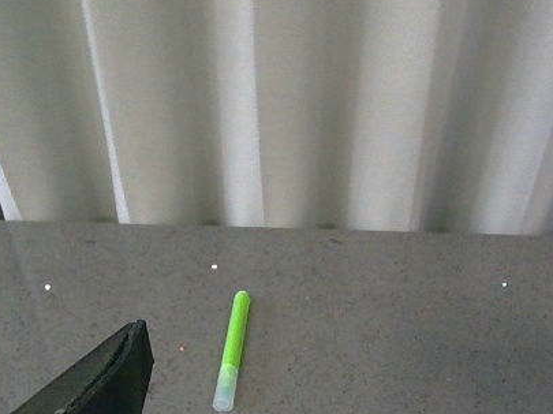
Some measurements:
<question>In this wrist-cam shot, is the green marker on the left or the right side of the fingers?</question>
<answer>left</answer>
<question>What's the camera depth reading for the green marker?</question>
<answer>roughly 439 mm</answer>
